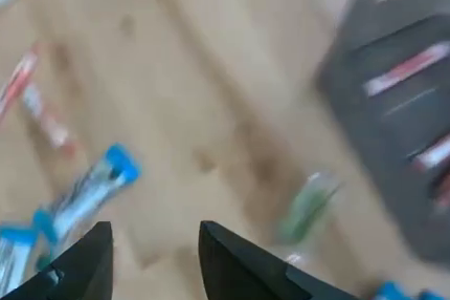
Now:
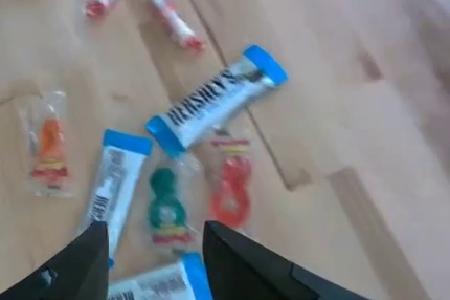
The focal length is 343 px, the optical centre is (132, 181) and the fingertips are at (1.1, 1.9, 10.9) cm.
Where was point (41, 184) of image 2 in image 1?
out of view
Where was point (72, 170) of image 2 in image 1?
out of view
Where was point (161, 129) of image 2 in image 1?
[44, 221]
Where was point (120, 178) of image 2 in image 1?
[12, 264]
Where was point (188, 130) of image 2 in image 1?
[63, 222]
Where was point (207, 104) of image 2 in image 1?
[78, 198]
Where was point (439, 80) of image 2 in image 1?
[254, 169]
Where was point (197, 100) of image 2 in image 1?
[69, 196]
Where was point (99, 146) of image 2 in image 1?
out of view
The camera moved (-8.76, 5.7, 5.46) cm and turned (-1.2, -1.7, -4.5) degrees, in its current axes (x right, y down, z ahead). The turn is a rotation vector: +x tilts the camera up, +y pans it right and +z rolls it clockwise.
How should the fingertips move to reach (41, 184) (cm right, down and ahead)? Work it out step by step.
Same point in image 1: out of view, so can't triangulate
Estimated depth ≈ 23.7 cm
Right of the camera = (x - centre x) · depth / focal length = (41 - 132) · 23.7 / 343 = -6.3 cm
Down from the camera = (y - centre y) · depth / focal length = (184 - 181) · 23.7 / 343 = 0.2 cm
From the fingertips = (right, down, depth) - fingertips = (-6.3, 0.2, 23.7) - (1.1, 1.9, 10.9) = (-7.4, -1.7, 12.8) cm
Between the fingers? no
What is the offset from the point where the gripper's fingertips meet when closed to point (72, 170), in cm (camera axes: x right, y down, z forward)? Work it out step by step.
Same point in image 1: out of view, so can't triangulate
Estimated depth ≈ 24.2 cm
Right of the camera = (x - centre x) · depth / focal length = (72 - 132) · 24.2 / 343 = -4.2 cm
Down from the camera = (y - centre y) · depth / focal length = (170 - 181) · 24.2 / 343 = -0.8 cm
From the fingertips = (right, down, depth) - fingertips = (-4.2, -0.8, 24.2) - (1.1, 1.9, 10.9) = (-5.3, -2.7, 13.3) cm
Between the fingers? no
